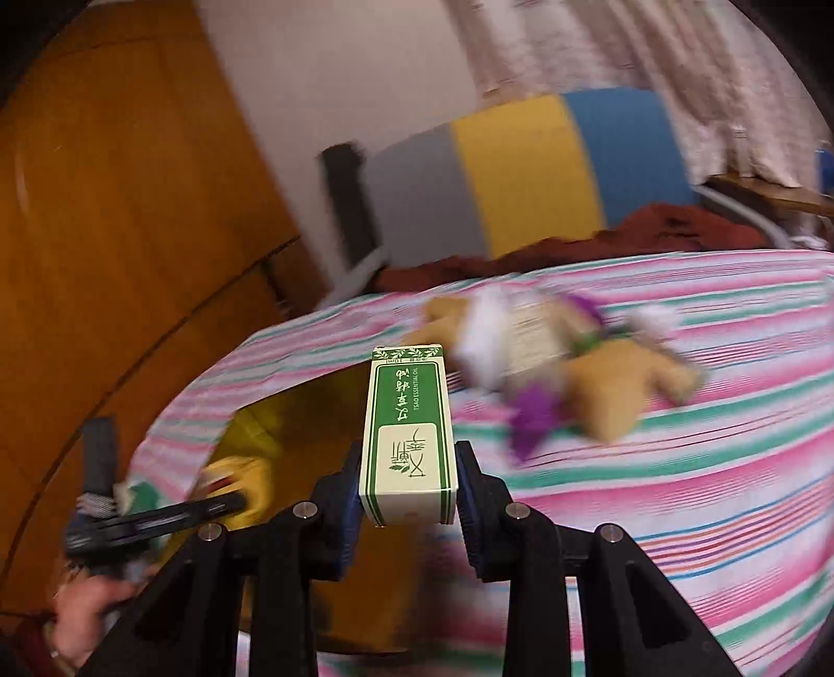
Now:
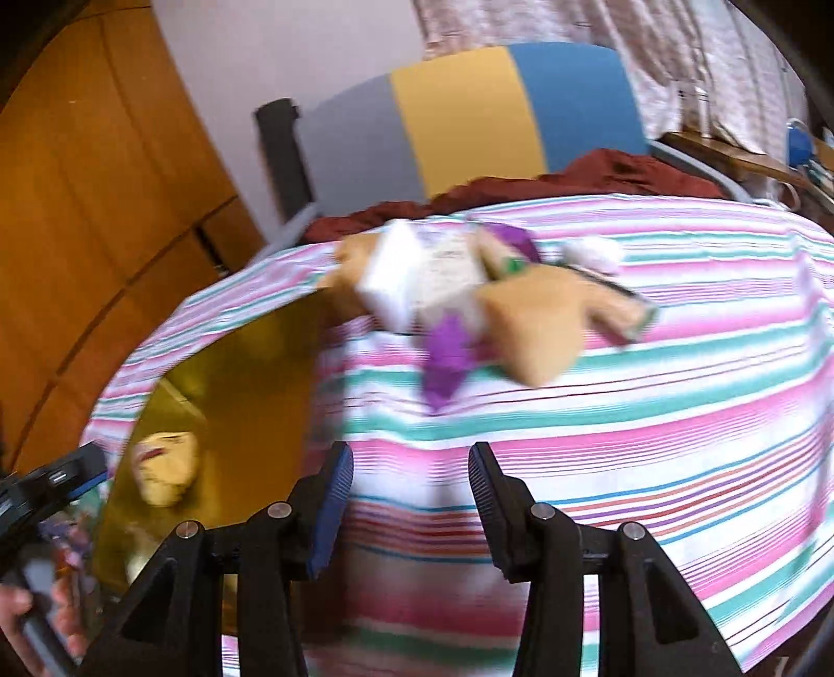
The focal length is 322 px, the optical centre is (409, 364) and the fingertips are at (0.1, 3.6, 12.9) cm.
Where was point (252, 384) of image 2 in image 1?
[333, 425]
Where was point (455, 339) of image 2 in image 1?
[541, 404]
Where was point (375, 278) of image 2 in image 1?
[469, 344]
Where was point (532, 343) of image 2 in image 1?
[603, 407]
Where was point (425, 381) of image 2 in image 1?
[511, 438]
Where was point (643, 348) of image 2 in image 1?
[693, 409]
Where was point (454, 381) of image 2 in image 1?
[538, 439]
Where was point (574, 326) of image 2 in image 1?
[637, 392]
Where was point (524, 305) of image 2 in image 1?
[597, 375]
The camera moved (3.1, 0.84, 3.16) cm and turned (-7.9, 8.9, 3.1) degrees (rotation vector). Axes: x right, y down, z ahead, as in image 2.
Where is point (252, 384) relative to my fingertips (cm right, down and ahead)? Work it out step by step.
Match in image 1: (333, 425)
Lens distortion: too large to triangulate
Depth by eye ~ 31.2 cm
Right of the camera ~ -16.7 cm
Down from the camera ~ 2.0 cm
From the fingertips = (right, down, depth) - fingertips = (-16.7, 2.0, 31.2) - (0.1, 3.6, 12.9) = (-16.8, -1.6, 18.3) cm
Between the fingers? no
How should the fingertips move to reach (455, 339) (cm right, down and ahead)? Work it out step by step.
Match in image 1: (541, 404)
Lens distortion: too large to triangulate
Depth by eye ~ 19.7 cm
Right of the camera = (x - centre x) * depth / focal length = (455 - 409) * 19.7 / 322 = 2.8 cm
Down from the camera = (y - centre y) * depth / focal length = (339 - 364) * 19.7 / 322 = -1.5 cm
From the fingertips = (right, down, depth) - fingertips = (2.8, -1.5, 19.7) - (0.1, 3.6, 12.9) = (2.7, -5.1, 6.8) cm
Between the fingers? no
